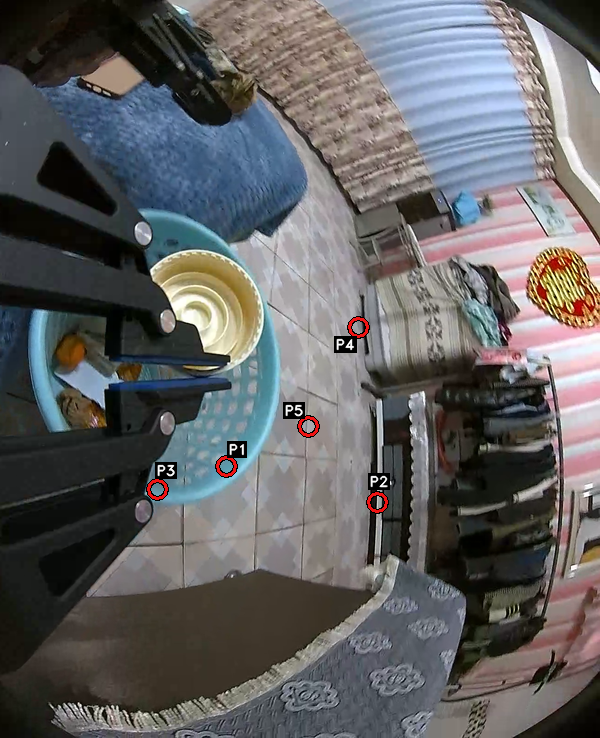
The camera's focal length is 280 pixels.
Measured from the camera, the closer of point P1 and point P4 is point P1.
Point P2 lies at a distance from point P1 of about 1.75 m.
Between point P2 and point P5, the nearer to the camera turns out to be point P5.
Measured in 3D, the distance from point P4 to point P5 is 1.05 m.
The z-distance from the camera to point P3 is 0.18 m.
